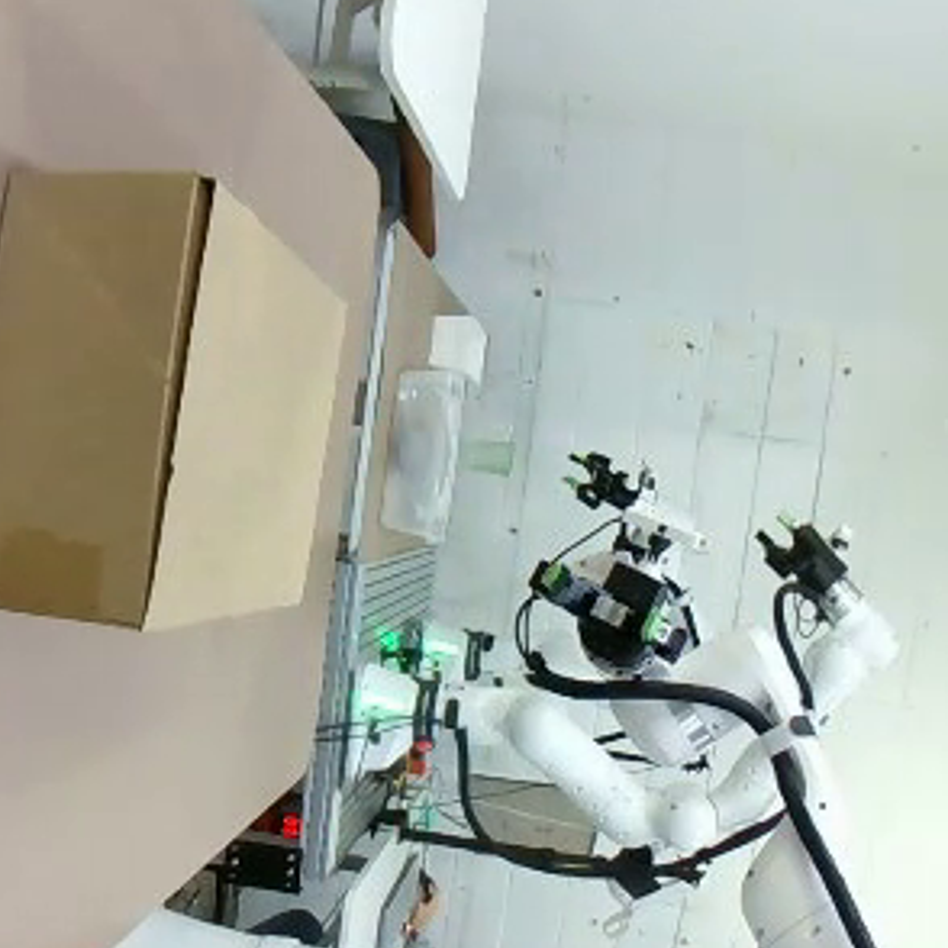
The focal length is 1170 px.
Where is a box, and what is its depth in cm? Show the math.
Location: (159, 365)
Endpoints: (125, 623), (186, 175)
Apparent size = √((186 − 125)² + (623 − 175)²) = 452 px
True size ≈ 17.6 cm
Distance = focal length × true size ÷ apparent size = 1170 × 17.6 ÷ 452 = 45.6 cm
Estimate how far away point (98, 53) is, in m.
0.50
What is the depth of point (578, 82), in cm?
298.7
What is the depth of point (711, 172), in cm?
312.8
